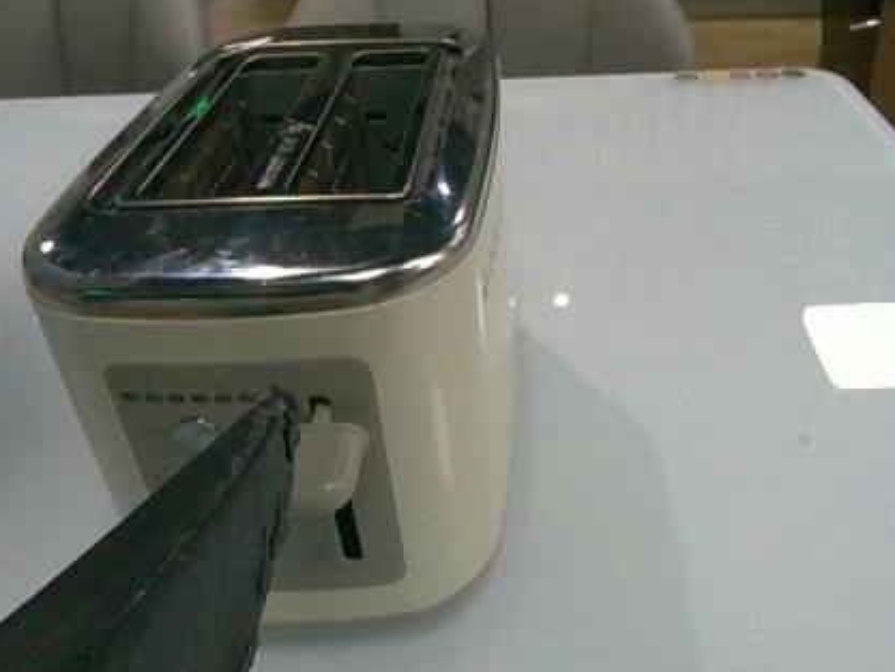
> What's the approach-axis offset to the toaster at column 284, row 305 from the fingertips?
Around 13.0 cm forward.
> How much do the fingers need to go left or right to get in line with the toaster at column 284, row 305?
Should be 8.6 cm to the left.
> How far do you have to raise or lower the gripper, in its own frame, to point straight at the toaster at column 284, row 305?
Go 8.2 cm down.
